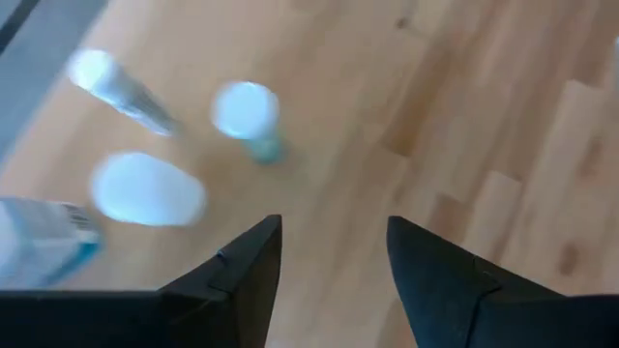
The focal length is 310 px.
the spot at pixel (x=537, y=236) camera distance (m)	0.335
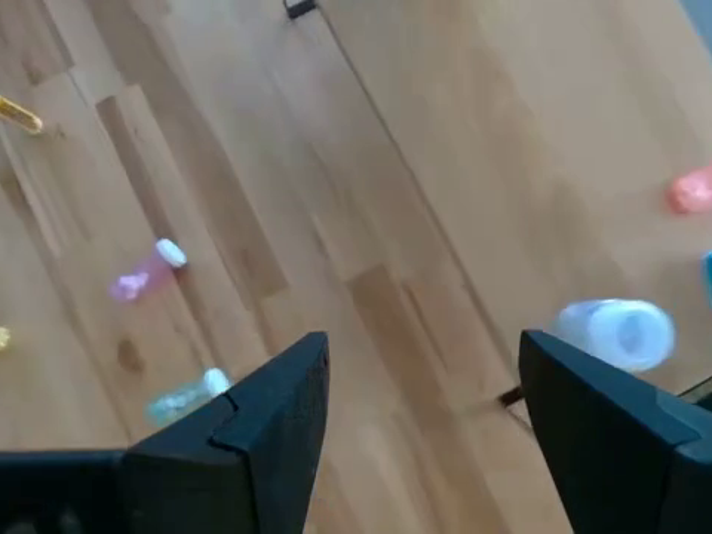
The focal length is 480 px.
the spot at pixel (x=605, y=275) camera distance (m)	0.270
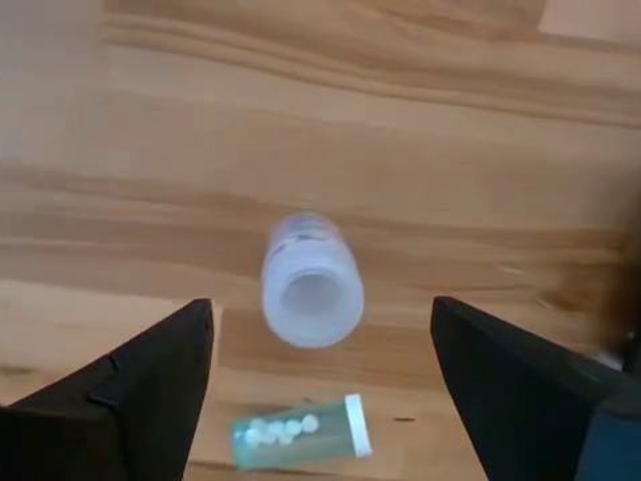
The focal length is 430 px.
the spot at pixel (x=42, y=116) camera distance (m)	0.170
